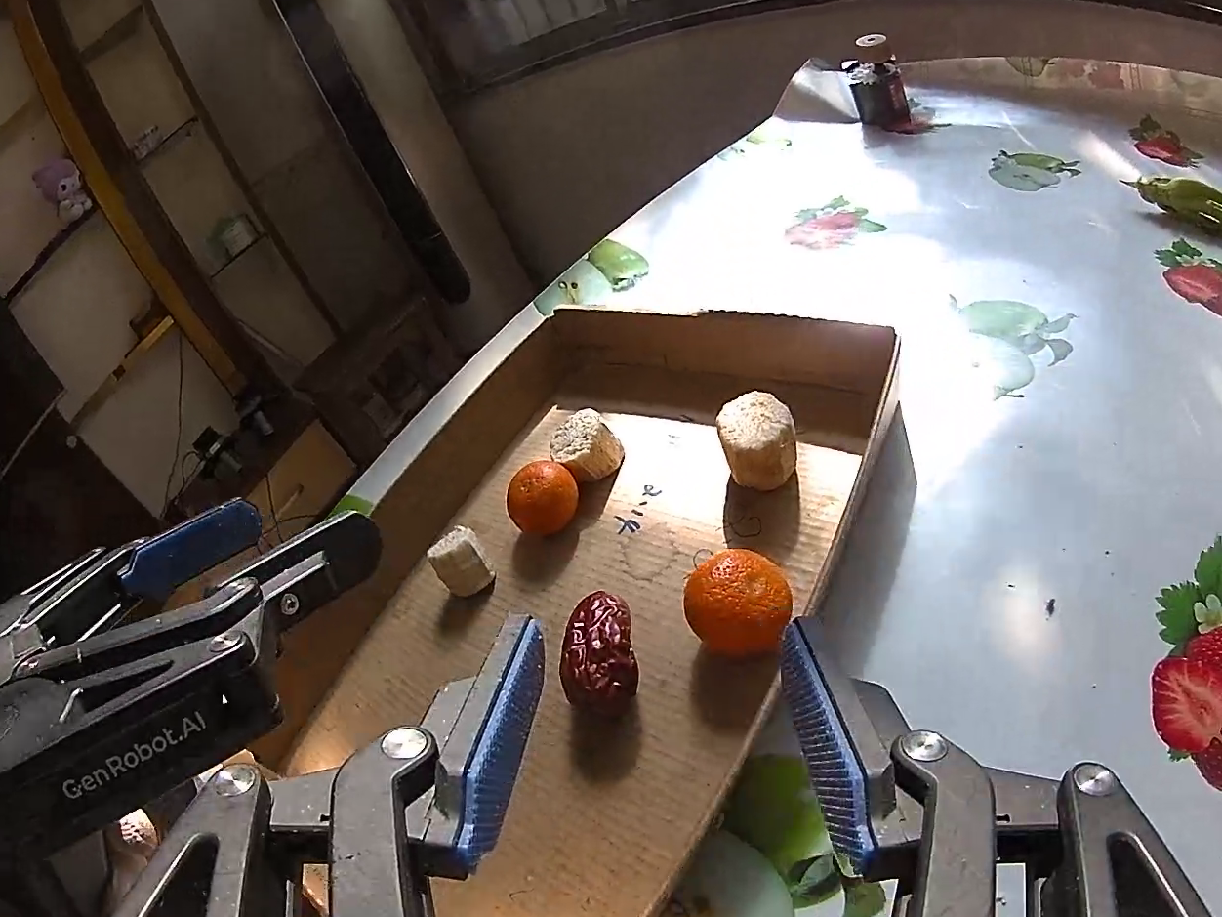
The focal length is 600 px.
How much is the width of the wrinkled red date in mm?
25 millimetres.
